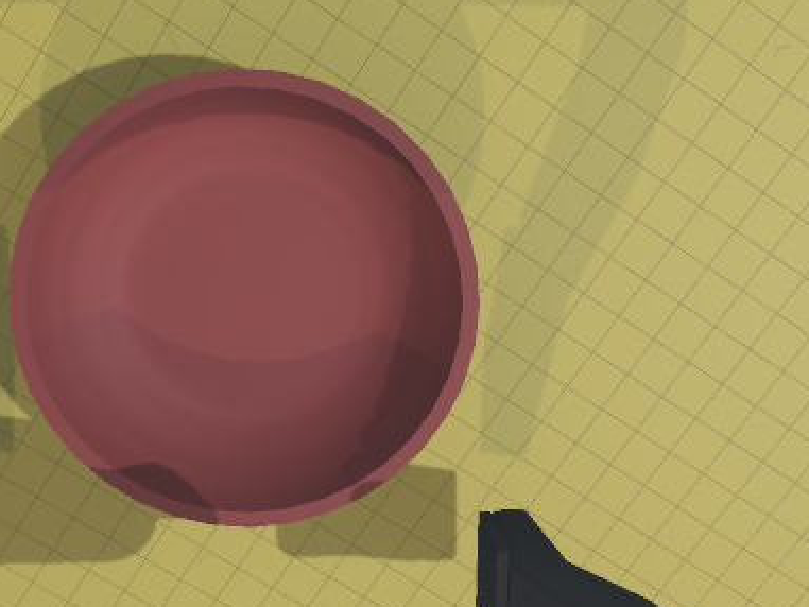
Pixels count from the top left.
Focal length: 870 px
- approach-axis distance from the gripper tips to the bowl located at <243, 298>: 0.5in.
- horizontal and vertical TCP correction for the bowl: Right 0.1in and up 2.0in.
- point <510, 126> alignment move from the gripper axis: Right 2.1in and up 3.3in.
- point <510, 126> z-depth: 6.6in.
